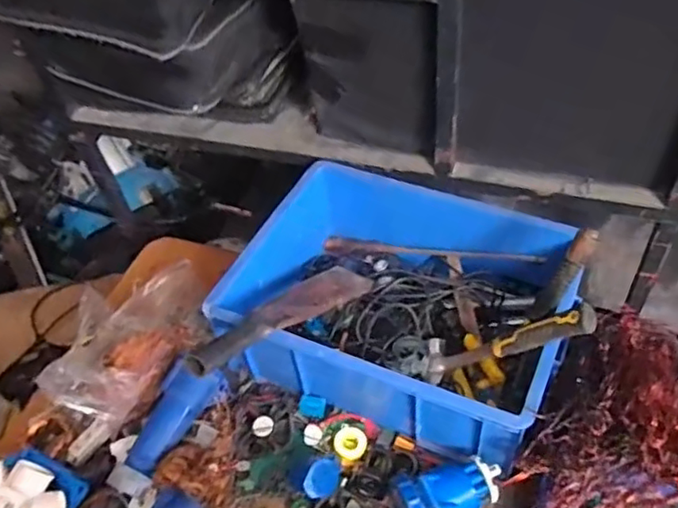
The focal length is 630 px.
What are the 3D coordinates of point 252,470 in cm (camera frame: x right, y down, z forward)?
(-12.3, 31.5, 90.9)

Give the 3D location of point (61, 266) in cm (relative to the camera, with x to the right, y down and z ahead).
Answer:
(-77.2, 4.0, 184.7)

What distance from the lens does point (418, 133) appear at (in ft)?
3.520

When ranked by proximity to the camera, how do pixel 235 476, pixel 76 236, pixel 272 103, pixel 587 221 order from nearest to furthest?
pixel 235 476
pixel 272 103
pixel 587 221
pixel 76 236

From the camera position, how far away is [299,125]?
1.171m

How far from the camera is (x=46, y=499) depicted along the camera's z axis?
859 mm

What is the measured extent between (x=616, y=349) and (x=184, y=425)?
618mm

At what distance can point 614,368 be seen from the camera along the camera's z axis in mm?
778

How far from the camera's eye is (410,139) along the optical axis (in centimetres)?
109.1

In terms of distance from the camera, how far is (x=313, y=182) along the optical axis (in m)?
1.089

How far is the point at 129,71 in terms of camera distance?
3.768ft

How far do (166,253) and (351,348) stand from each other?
0.454 metres

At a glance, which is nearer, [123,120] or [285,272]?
[285,272]

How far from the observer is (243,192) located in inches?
86.00

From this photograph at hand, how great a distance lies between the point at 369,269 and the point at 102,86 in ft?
1.906

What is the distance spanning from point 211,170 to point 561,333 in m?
1.547

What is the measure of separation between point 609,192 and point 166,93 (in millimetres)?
776

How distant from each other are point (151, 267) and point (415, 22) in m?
0.655

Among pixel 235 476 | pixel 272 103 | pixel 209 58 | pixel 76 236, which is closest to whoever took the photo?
pixel 235 476

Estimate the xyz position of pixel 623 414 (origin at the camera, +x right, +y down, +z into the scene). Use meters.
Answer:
(0.347, 0.195, 0.725)

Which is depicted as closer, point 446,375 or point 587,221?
point 446,375

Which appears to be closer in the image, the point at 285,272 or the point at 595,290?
the point at 285,272

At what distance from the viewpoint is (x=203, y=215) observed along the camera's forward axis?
175.7 centimetres
